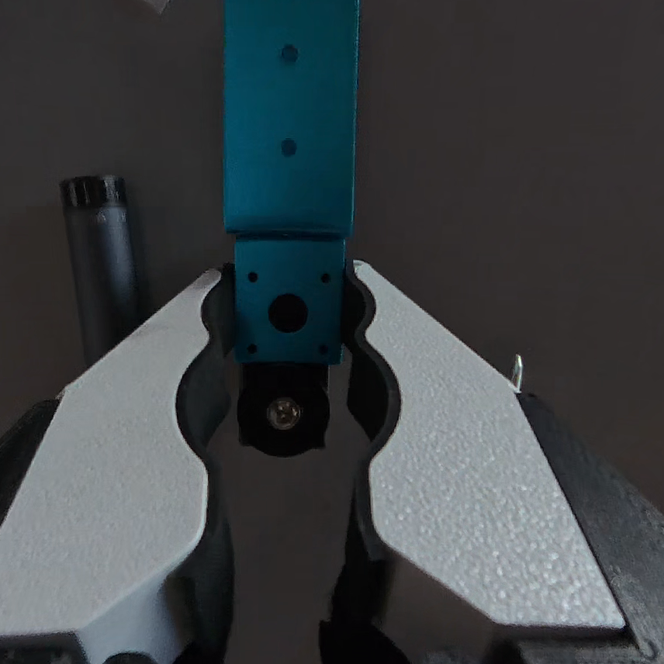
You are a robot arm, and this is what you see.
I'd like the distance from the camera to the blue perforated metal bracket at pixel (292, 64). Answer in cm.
11.7 cm
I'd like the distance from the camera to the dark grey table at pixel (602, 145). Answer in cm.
17.9 cm
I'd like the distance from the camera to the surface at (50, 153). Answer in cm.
16.9 cm
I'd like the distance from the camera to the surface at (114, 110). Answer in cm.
16.9 cm
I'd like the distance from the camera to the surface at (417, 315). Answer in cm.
11.5 cm
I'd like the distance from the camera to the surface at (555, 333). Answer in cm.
18.5 cm
